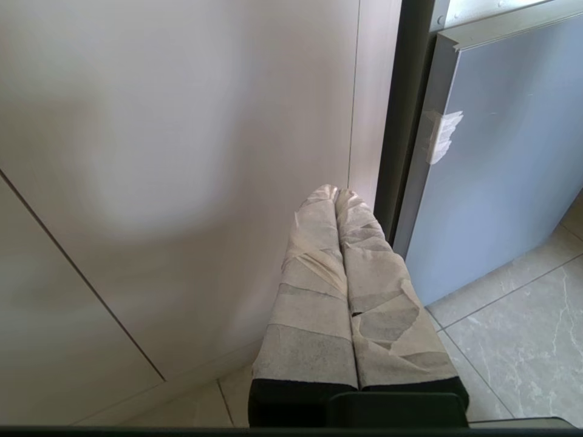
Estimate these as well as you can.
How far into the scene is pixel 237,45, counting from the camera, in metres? 0.423 m from the camera.
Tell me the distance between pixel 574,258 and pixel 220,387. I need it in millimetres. Looks like 1097 mm.
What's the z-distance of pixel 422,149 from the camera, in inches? About 24.7 in.
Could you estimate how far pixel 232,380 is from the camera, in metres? About 0.960 m from the camera.
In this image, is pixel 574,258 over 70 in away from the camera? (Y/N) N.
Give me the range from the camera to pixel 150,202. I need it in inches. It's 19.5 in away.
